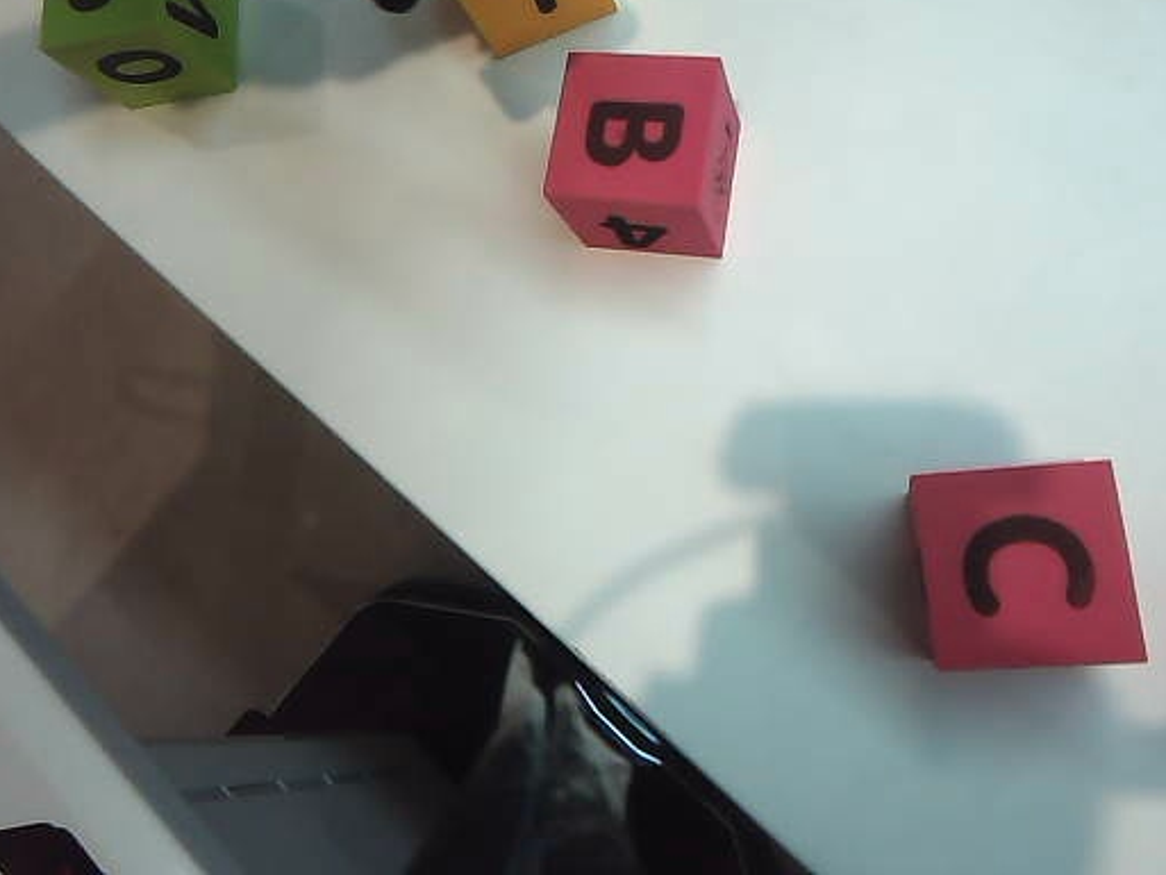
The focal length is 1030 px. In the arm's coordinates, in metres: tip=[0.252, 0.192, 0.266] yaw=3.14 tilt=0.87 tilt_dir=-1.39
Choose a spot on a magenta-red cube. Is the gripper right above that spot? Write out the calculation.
Magenta-red cube: pixel (646, 130)
Where the gripper would land: (781, 678)
Error right in the image ≈ -0.033 m
Error up in the image ≈ 0.162 m
Image right, in the arm's axes = (cos(yaw), sin(yaw)) = (cos(3.14), sin(3.14)) = (-1.000, 0.002)
Image up, in the arm's axes = (-sin(yaw), cos(yaw)) = (-0.002, -1.000)
Move = error right × image right + error up × image up = -0.033 × (-1.000, 0.002) + 0.162 × (-0.002, -1.000) = (0.033, -0.162) m
Target = tip + move = (0.252, 0.192) + (0.033, -0.162) = (0.285, 0.030) m
Distance to move = √(0.033² + (-0.162)²) = 0.165 m
Lined up (within 0.02 m)? 0.165 ≥ 0.02, so no
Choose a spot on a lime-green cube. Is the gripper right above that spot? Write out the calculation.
Lime-green cube: pixel (142, 5)
Where the gripper would land: (781, 678)
Error right in the image ≈ -0.223 m
Error up in the image ≈ 0.229 m
Image right, in the arm's axes = (cos(yaw), sin(yaw)) = (cos(3.14), sin(3.14)) = (-1.000, 0.002)
Image up, in the arm's axes = (-sin(yaw), cos(yaw)) = (-0.002, -1.000)
Move = error right × image right + error up × image up = -0.223 × (-1.000, 0.002) + 0.229 × (-0.002, -1.000) = (0.223, -0.229) m
Target = tip + move = (0.252, 0.192) + (0.223, -0.229) = (0.475, -0.037) m
Distance to move = √(0.223² + (-0.229)²) = 0.320 m
Lined up (within 0.02 m)? 0.320 ≥ 0.02, so no
